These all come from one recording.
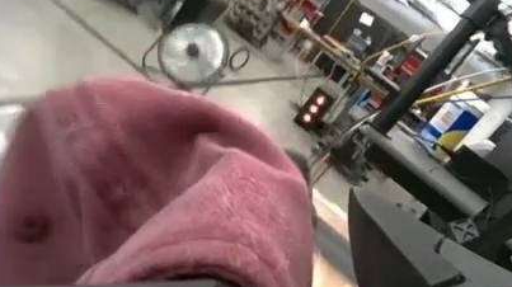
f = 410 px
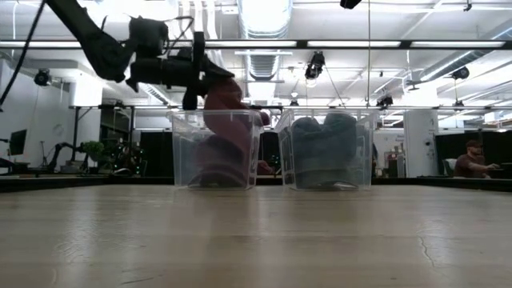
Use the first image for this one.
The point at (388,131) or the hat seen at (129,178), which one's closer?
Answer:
the hat seen at (129,178)
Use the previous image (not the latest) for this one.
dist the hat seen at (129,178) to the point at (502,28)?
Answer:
98.6 centimetres
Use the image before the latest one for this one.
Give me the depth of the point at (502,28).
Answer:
87.9 centimetres
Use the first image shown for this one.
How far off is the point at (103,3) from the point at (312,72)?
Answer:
231.6 centimetres
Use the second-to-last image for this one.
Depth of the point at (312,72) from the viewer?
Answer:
475.6 centimetres
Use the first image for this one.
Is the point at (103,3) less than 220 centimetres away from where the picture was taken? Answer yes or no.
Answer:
no
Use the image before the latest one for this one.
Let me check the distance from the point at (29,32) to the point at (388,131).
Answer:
255.5 centimetres
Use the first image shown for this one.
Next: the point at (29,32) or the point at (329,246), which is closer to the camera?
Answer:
the point at (329,246)
